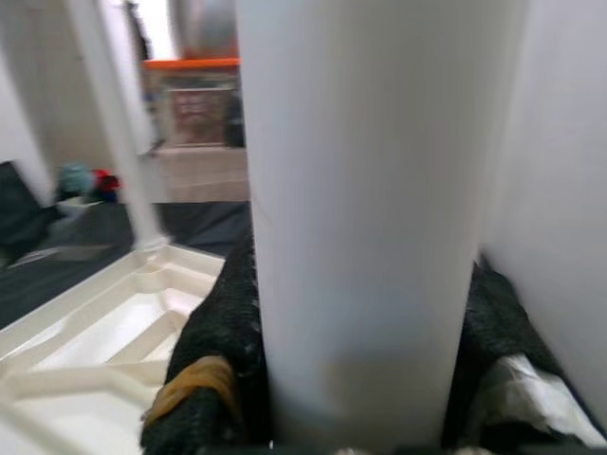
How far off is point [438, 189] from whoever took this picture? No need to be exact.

About 57 mm

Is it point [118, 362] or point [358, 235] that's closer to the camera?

Point [358, 235]

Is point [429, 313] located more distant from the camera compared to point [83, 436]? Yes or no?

No

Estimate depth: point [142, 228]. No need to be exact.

About 599 mm

